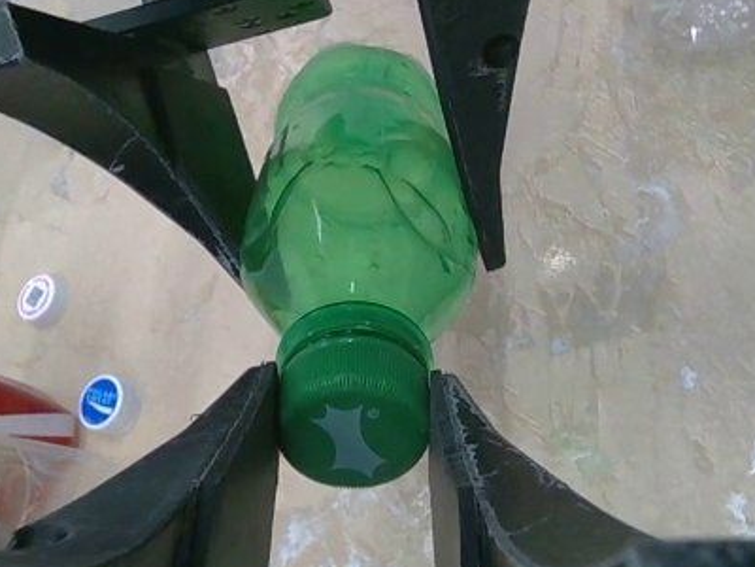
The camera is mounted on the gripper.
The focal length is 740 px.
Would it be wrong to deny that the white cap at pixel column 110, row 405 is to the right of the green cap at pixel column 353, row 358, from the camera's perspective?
no
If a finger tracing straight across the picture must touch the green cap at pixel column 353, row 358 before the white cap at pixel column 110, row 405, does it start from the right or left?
right
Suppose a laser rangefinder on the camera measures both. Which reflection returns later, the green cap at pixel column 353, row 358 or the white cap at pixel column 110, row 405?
the white cap
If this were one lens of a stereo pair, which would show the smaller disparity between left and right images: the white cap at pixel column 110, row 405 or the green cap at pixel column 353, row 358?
the white cap
